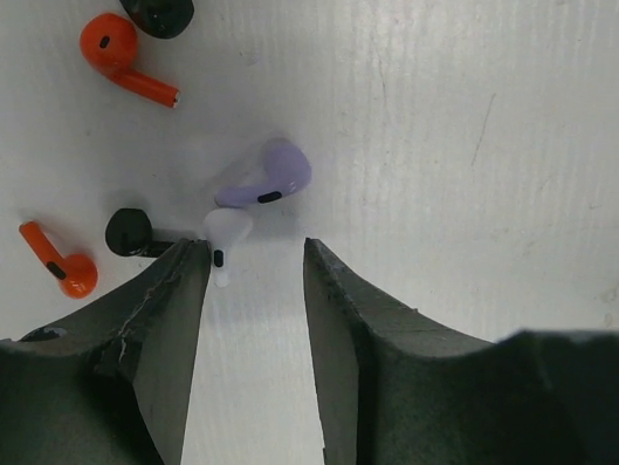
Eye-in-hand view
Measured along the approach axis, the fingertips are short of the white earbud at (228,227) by 10 millimetres.
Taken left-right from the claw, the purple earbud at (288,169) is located 12 millimetres right.
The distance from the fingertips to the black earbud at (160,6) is 77 millimetres.
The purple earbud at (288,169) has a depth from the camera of 145 millimetres.
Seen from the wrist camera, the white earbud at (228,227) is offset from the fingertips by 8 millimetres left.
